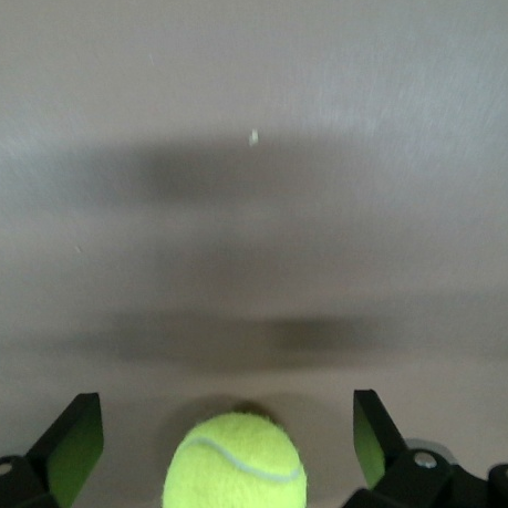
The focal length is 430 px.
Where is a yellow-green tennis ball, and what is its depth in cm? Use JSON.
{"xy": [237, 460], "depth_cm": 18.5}
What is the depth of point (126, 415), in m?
0.24
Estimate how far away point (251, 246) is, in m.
0.21
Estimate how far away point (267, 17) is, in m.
0.18
